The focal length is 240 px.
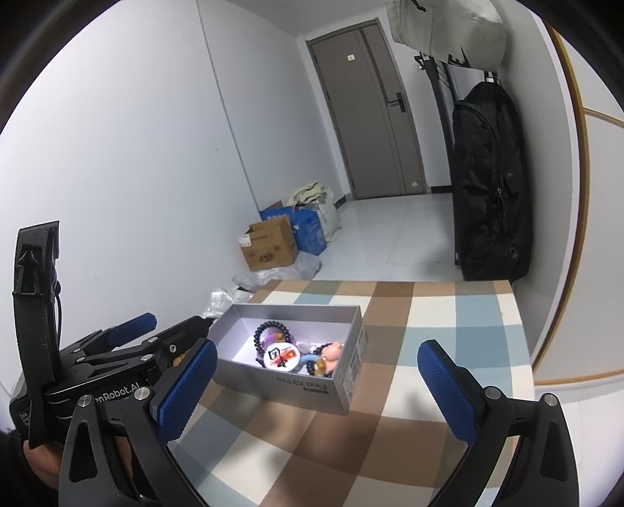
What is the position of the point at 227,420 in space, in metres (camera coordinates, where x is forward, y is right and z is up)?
(0.216, -0.100, -0.165)

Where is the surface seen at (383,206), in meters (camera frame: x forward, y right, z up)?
(2.154, 0.607, 0.611)

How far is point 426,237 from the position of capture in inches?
54.79

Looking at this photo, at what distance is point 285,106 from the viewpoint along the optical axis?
5.360ft

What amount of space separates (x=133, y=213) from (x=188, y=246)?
0.33 meters

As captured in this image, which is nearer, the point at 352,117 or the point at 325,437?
the point at 325,437

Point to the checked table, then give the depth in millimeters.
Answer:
(429,332), 259 millimeters

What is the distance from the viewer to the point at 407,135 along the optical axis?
196.3 centimetres

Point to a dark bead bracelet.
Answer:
(272,330)

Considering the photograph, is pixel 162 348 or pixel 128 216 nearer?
pixel 162 348

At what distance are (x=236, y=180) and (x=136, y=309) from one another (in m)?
0.89

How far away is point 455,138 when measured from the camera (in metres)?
0.42

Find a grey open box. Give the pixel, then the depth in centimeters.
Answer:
[288, 390], 20.3 centimeters

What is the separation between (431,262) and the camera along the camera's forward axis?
3.719 ft

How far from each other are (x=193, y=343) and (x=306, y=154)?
207.3 centimetres

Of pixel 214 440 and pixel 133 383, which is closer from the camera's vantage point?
pixel 133 383

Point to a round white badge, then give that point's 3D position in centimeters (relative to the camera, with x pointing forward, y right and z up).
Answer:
(281, 357), at (26.0, -4.2, -9.8)

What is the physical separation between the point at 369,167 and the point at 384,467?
256.8cm

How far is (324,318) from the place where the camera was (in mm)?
271

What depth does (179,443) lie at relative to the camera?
0.19 metres

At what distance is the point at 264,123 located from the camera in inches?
56.80
